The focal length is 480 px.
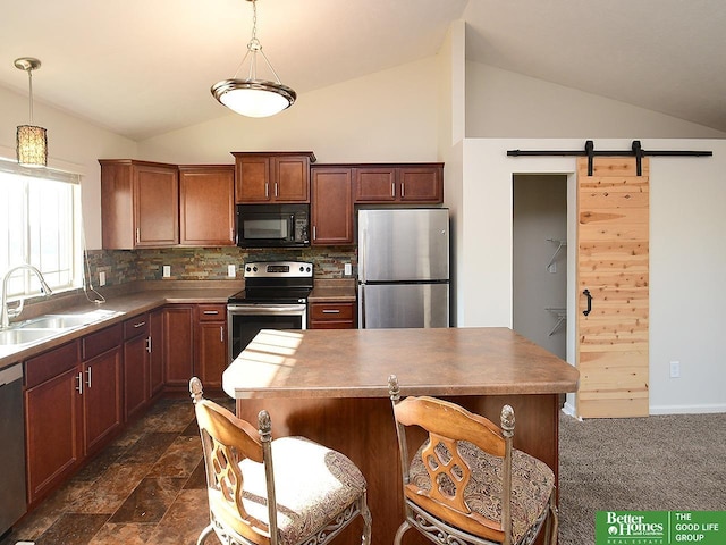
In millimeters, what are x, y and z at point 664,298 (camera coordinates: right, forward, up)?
(2386, 3766, -202)

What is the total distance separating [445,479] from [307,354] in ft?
2.72

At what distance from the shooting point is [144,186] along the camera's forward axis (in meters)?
4.20

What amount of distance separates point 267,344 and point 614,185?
2.97 metres

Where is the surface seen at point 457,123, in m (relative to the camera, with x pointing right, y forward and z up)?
(0.82, 4.11, 1.29)

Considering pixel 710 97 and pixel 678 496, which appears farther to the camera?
pixel 710 97

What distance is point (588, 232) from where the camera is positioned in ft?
12.1

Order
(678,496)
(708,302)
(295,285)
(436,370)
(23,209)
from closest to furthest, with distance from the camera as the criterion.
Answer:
(436,370)
(678,496)
(23,209)
(708,302)
(295,285)

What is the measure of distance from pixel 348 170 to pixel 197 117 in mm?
1560

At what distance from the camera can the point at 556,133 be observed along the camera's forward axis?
15.7ft

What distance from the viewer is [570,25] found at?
359 centimetres

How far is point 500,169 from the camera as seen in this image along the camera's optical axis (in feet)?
12.3

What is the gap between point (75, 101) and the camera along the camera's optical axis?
11.1 feet

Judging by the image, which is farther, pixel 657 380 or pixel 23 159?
pixel 657 380

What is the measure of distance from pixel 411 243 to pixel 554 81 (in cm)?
235

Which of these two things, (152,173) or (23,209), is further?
(152,173)

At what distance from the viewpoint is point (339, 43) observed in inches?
151

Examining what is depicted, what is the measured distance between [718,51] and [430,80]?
2.38 metres

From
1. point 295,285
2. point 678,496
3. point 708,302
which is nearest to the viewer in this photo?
point 678,496

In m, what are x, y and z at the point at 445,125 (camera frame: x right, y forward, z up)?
(0.77, 4.47, 1.38)

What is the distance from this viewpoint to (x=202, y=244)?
14.7ft

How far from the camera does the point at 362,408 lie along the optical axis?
1.89 metres

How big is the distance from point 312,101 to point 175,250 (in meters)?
2.05
